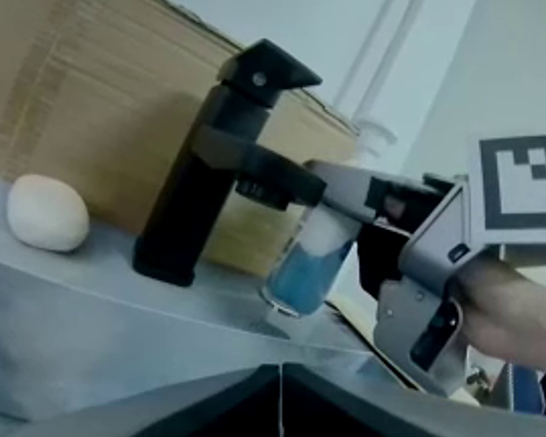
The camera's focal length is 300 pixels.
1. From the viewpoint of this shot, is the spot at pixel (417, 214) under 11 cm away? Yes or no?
No
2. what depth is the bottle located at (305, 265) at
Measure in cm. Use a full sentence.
From the lens, the bottle located at (305, 265) is about 22.1 cm away.
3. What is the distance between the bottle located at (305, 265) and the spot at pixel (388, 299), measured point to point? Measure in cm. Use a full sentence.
The distance separating the bottle located at (305, 265) and the spot at pixel (388, 299) is roughly 6.6 cm.
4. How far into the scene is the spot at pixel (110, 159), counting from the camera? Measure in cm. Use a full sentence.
The spot at pixel (110, 159) has a depth from the camera of 24.9 cm.
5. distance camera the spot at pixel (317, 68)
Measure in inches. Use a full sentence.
Measured from the camera, the spot at pixel (317, 68) is 13.0 in away.
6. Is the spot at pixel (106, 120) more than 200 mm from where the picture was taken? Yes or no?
Yes
